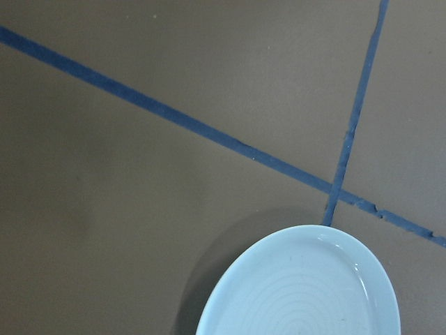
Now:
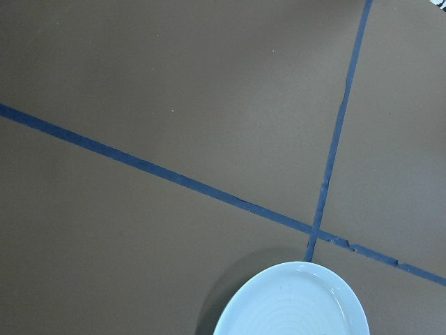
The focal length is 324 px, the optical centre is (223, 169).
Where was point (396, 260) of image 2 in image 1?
[430, 232]
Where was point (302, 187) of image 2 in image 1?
[322, 134]
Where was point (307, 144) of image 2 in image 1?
[330, 80]
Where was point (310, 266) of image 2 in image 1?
[330, 232]
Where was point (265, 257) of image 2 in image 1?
[272, 220]
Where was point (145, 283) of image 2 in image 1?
[111, 245]
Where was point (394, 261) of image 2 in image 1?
[428, 233]
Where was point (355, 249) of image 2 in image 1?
[383, 216]
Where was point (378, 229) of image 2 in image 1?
[411, 192]
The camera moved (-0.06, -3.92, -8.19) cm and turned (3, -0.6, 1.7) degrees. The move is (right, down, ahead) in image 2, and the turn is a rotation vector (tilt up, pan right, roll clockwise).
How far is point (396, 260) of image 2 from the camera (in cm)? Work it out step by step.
In image 1: (430, 232)
Lens distortion: small
Without the rotation = (430, 232) rotated by (-3, 0.6, -1.7) degrees = (439, 244)
Shift in x = 439 − 396 = 43 px
Pixels from centre = 439 − 223 = 216 px
Depth = (focal length × move right − pixels from centre × move ahead) / shift = (324 × (-0.06) − 216 × (-8.19)) / 43 = (-19.44 − (-1769.04)) / 43 = 1749.6 / 43 = 40.7 cm
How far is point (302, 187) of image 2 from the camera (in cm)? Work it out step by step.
In image 1: (322, 134)
Lens distortion: small
Without the rotation = (322, 134) rotated by (-3, 0.6, -1.7) degrees = (324, 148)
Shift in y = 148 − 187 = -39 px
Pixels from centre = 148 − 169 = -21 px
Depth = (focal length × move down − pixels from centre × move ahead) / shift = (324 × (-3.92) − (-21) × (-8.19)) / (-39) = (-1270.08 − 171.99) / (-39) = -1442.07 / (-39) = 37.0 cm
